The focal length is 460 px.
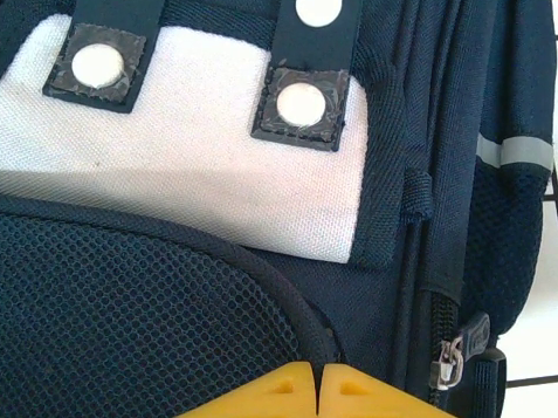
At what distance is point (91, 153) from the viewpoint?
0.152 meters

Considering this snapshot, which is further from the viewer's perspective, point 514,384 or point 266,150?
point 514,384

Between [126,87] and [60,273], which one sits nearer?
[60,273]

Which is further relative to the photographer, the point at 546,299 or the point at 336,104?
the point at 546,299

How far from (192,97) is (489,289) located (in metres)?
0.127

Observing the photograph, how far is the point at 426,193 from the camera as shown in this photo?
15.5 cm

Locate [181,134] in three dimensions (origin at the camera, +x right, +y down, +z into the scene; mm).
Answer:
(-31, -24, 154)

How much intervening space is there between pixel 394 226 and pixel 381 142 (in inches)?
1.12

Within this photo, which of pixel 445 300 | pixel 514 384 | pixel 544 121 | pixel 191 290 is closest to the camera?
pixel 191 290

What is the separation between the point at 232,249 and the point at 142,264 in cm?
2.6

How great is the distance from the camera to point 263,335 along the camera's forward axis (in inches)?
4.79

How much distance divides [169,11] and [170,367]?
12.1cm

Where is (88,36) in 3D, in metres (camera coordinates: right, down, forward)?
(-0.064, -0.058, 0.162)

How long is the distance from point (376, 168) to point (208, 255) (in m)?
0.062

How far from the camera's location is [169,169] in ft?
0.494

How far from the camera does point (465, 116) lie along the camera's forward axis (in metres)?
0.167

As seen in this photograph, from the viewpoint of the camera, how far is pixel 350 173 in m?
0.151

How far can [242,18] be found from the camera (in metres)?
0.167

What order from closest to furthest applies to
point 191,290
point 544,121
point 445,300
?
point 191,290
point 445,300
point 544,121

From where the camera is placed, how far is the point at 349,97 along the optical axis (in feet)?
0.519

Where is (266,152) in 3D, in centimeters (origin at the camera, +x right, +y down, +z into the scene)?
(-0.4, -1.8, 15.3)

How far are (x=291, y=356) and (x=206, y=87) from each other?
9.3cm

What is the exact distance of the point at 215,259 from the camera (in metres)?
0.129
